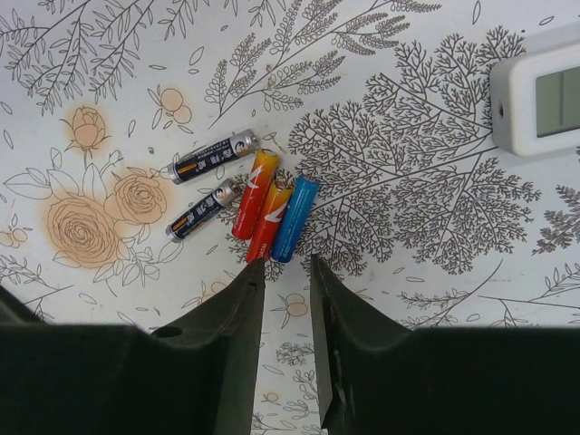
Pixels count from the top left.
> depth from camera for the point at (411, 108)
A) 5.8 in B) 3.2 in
A
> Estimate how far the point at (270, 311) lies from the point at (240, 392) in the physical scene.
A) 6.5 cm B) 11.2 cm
B
